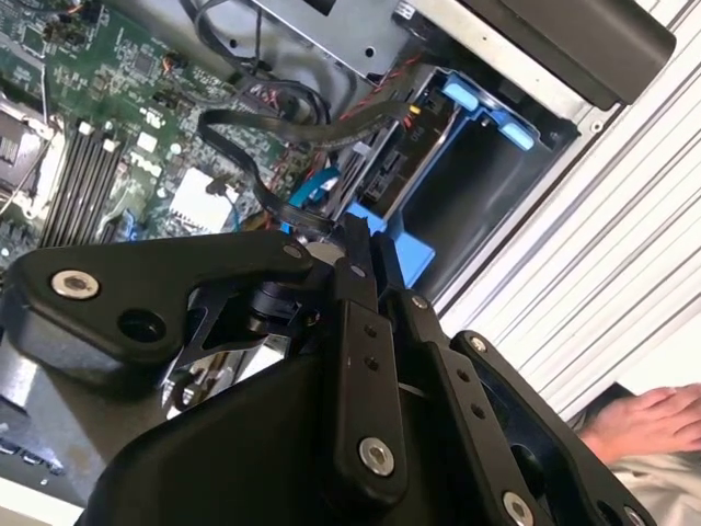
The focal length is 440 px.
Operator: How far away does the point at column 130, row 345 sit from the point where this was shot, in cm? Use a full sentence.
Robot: Seen from the camera, the point at column 130, row 345 lies at a depth of 6.5 cm.
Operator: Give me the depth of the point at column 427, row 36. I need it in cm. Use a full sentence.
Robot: From where the picture was taken, the point at column 427, row 36 is about 19.3 cm away.
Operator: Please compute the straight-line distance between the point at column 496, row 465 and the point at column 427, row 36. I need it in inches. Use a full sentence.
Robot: As the crow flies, the point at column 496, row 465 to the point at column 427, row 36 is 7.1 in.
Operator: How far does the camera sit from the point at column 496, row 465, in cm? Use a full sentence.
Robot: The point at column 496, row 465 has a depth from the camera of 7.3 cm.
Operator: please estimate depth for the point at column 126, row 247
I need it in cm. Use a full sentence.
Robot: Along the camera's viewing axis, the point at column 126, row 247 is 8.3 cm out.
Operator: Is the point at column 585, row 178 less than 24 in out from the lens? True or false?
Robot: True
